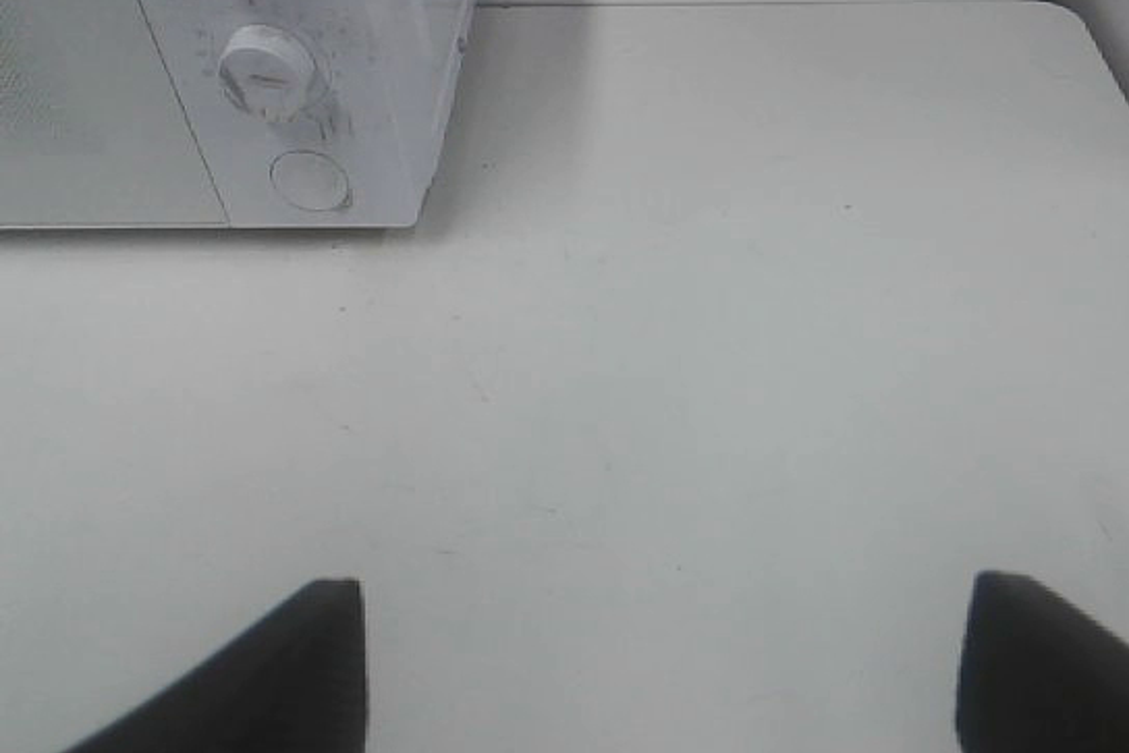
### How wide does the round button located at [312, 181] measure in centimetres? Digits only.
3.5

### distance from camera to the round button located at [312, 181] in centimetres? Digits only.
49.8

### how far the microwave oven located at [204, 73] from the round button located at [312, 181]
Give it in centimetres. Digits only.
6.6

